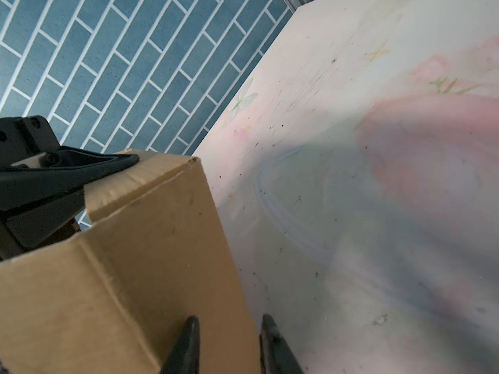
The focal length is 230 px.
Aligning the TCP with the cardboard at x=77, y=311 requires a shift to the left.
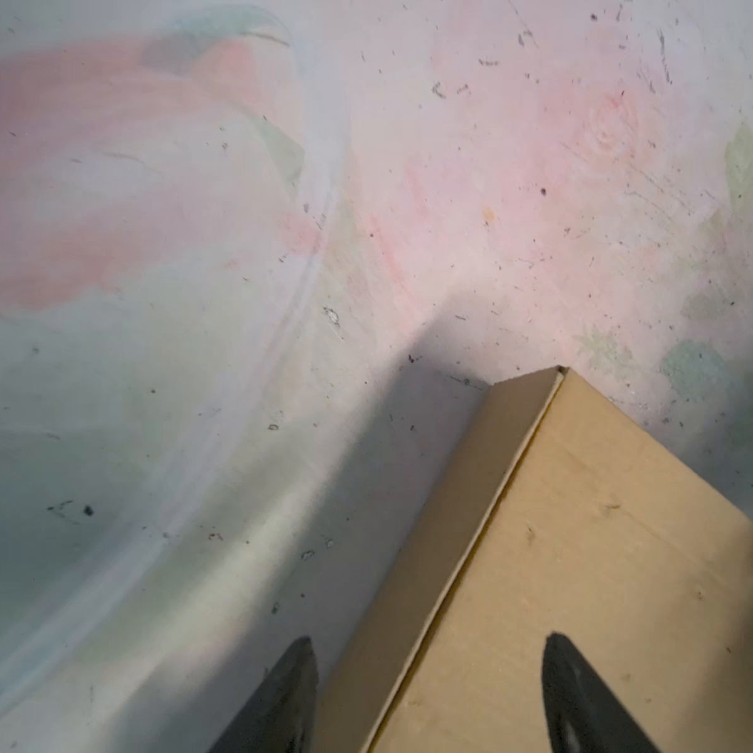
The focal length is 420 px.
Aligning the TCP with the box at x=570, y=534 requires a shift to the right.
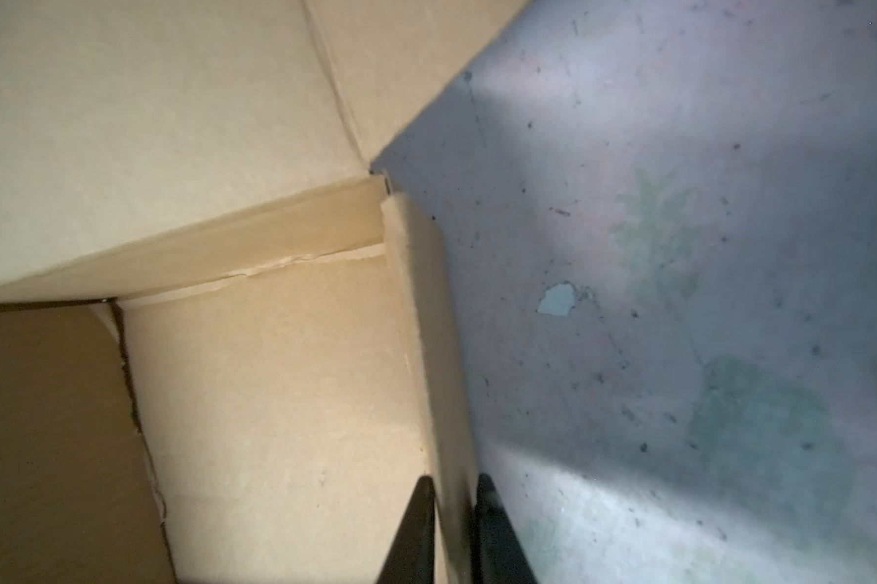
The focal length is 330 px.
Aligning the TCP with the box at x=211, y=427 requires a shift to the left.
